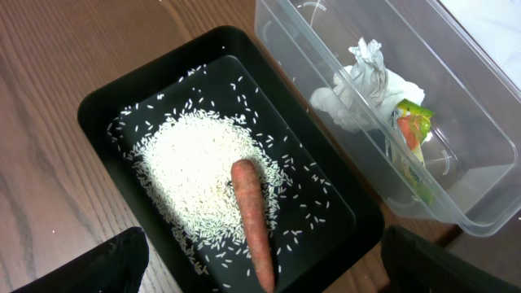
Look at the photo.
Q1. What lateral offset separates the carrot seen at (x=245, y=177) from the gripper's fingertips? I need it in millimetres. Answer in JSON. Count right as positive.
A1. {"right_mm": -16}

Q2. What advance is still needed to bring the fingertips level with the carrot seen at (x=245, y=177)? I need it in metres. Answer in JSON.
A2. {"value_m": 0.147}

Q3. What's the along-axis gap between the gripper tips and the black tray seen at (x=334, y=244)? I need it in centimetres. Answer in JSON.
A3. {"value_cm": 13.3}

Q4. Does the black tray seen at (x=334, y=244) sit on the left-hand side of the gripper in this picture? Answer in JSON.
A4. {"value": false}

